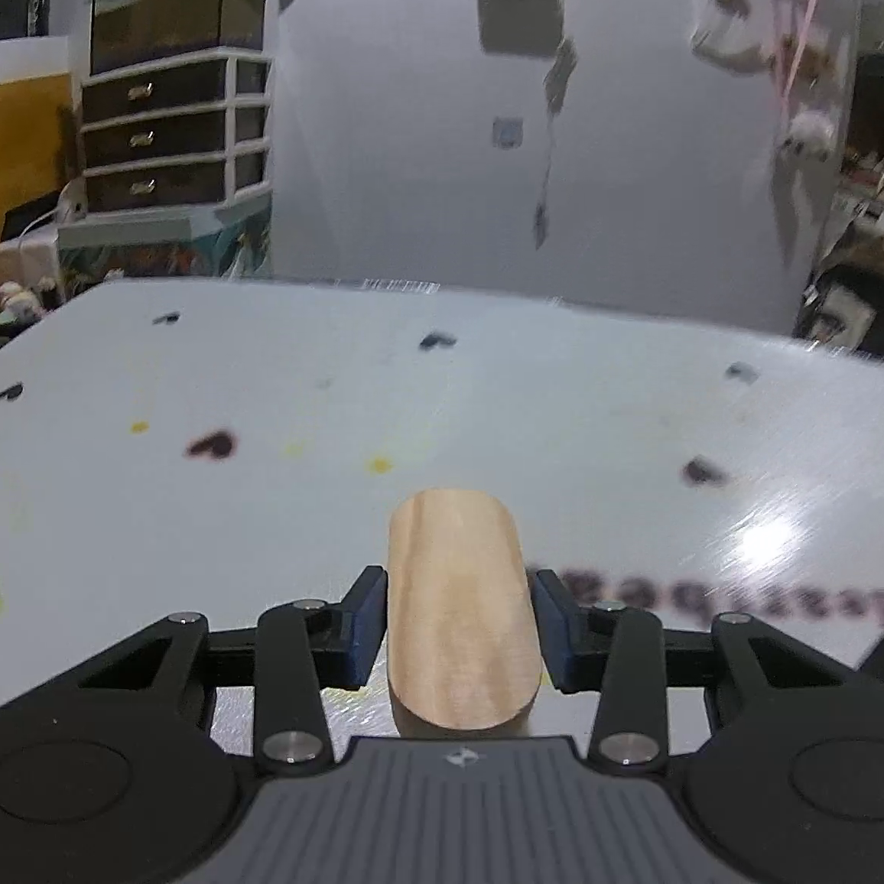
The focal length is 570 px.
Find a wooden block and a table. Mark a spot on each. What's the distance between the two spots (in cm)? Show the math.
Wooden block: pixel (457, 613), depth ≈ 12.7 cm
Table: pixel (538, 411), depth ≈ 37.3 cm
Offset across the image ≈ 8.1 cm
Depth offset = 37.3 - 12.7 = 24.6 cm
Distance = √(offset across the image² + depth offset²) = √(8.1² + 24.6²) = 25.9 cm
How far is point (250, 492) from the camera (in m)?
0.288
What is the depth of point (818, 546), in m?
0.275
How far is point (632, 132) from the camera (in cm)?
91.7
